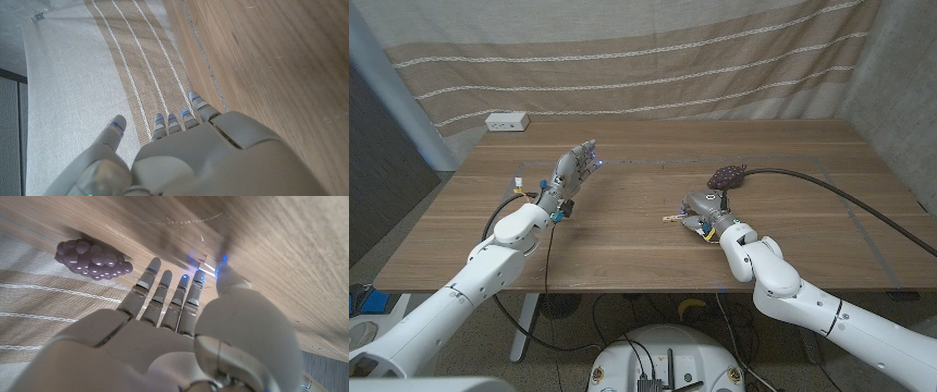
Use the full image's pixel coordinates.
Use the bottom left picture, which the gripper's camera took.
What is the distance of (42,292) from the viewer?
1.589 ft

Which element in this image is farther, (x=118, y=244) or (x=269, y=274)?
(x=118, y=244)

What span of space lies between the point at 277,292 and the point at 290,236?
0.327ft

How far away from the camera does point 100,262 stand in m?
0.196

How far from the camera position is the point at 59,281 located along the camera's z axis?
50.5cm

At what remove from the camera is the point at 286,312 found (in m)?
0.220

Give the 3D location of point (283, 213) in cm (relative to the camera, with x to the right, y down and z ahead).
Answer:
(6.6, -4.8, 7.5)

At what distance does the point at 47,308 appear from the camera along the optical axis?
0.484m

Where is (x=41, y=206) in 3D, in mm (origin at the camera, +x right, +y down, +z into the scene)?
(-180, -113, 163)

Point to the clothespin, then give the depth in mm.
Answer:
(210, 267), 143 mm

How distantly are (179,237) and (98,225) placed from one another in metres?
0.113

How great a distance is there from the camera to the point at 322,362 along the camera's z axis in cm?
135.8

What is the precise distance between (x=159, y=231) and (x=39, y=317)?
63.4 centimetres

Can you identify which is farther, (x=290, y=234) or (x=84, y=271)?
(x=84, y=271)

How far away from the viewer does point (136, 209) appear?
112mm

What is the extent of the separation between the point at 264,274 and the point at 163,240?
0.120 meters

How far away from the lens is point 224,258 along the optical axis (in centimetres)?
13.5

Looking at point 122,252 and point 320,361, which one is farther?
point 320,361
